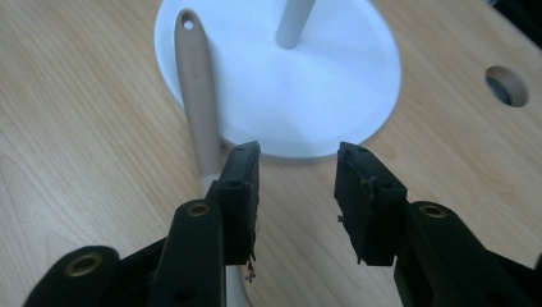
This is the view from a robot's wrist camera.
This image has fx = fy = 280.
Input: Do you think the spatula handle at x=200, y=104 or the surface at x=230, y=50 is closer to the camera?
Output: the spatula handle at x=200, y=104
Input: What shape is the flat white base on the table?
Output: The flat white base is round, like a disc.
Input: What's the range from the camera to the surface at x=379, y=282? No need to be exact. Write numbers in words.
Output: nineteen centimetres
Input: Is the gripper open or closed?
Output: The gripper is open, with a clear gap between its two fingers.
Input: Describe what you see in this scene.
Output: A black two-fingered gripper is over a light wood-grain tabletop. In front of it is a white disc with an upright post, and a long utensil with a beige handle lies partly across the disc. There is a round hole in the tabletop off to the right.
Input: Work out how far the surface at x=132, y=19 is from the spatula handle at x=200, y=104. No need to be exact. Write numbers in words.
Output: eleven centimetres
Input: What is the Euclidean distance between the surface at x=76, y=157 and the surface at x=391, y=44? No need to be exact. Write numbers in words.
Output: twenty-seven centimetres
